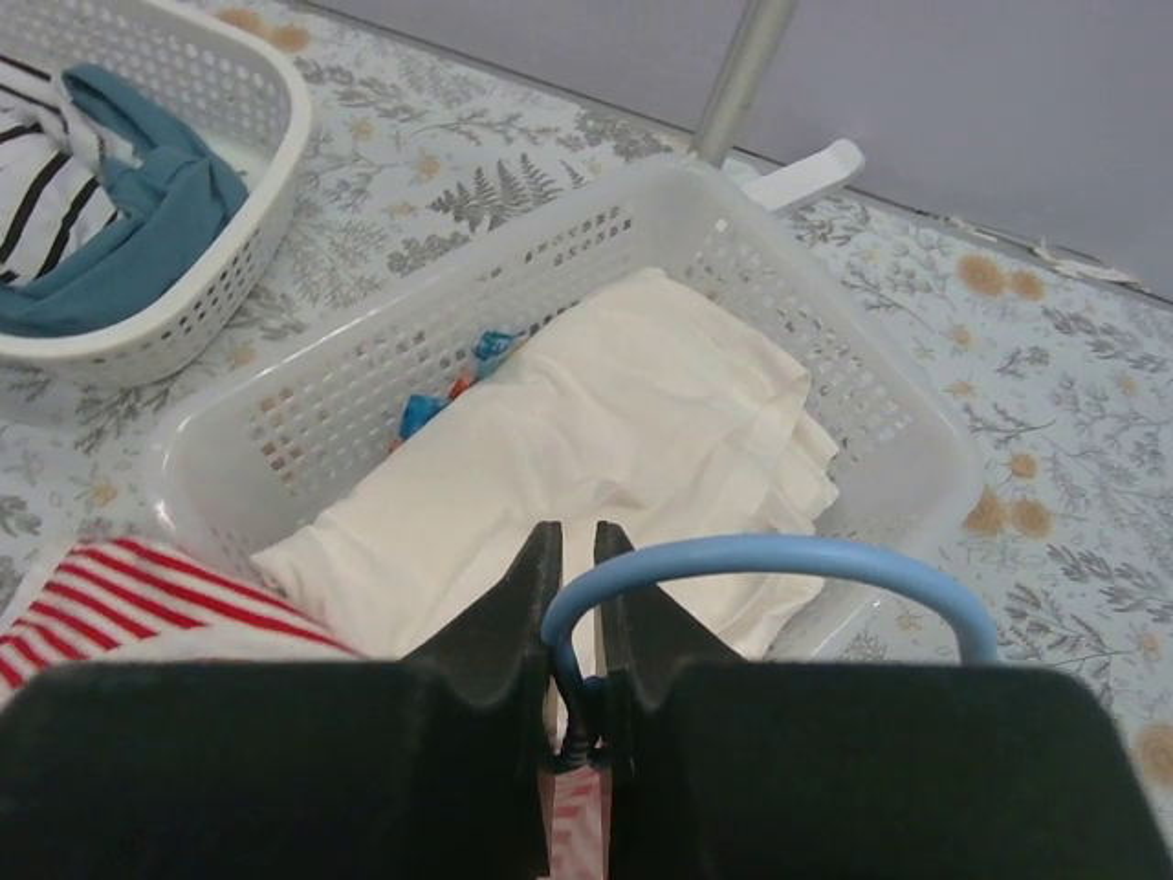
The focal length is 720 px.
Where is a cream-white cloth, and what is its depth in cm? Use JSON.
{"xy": [649, 413], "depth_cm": 41.2}
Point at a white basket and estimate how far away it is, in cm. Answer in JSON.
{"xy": [213, 74], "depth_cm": 45.6}
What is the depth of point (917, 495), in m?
0.39
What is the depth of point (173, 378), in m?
0.43
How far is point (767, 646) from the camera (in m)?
0.33
